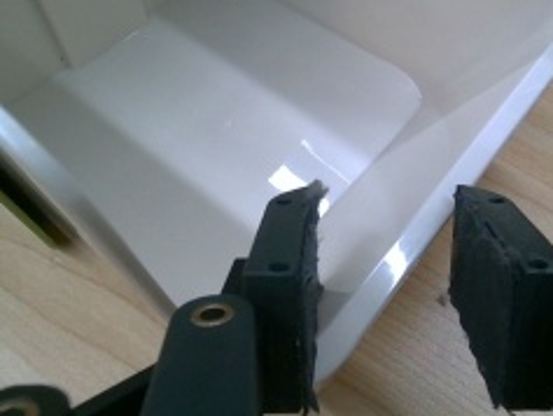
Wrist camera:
(1) At which pixel can you see the white tray, and how far away, in millimeters?
Solution: (236,111), 193 mm
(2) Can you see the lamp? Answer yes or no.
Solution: No
